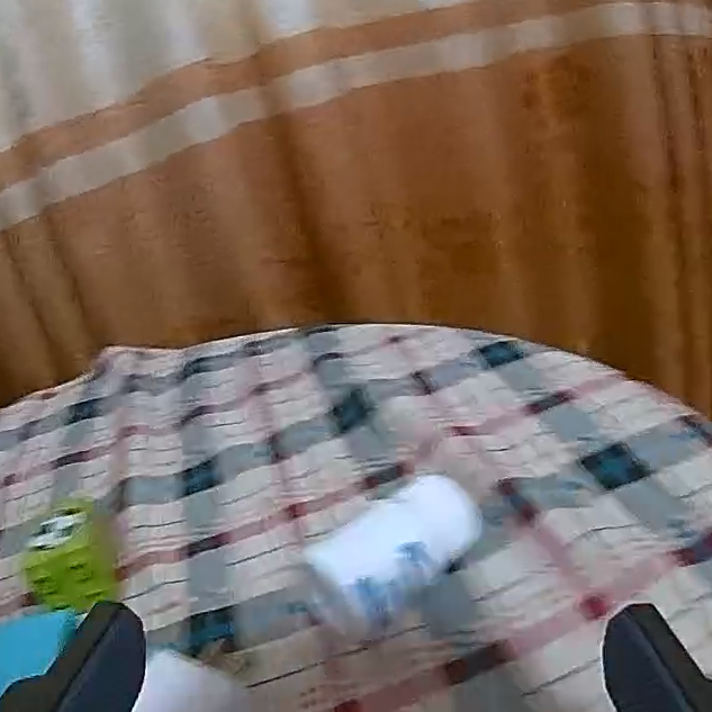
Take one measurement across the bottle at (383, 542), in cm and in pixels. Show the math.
Real span: about 3.1 cm
Edges: (360, 512), (421, 590)
Span in pixels = sqrt((421 - 360)^2 + (590 - 512)^2) = 99 px
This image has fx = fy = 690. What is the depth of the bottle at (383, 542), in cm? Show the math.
Depth = focal length * real span / span in pixels = 690 * 3.1 / 99 = 21.6 cm
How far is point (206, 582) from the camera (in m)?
0.26
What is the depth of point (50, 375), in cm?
61.2
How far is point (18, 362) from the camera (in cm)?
60.1
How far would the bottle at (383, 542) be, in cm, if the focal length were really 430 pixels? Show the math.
Depth = focal length * real span / span in pixels = 430 * 3.1 / 99 = 13.5 cm
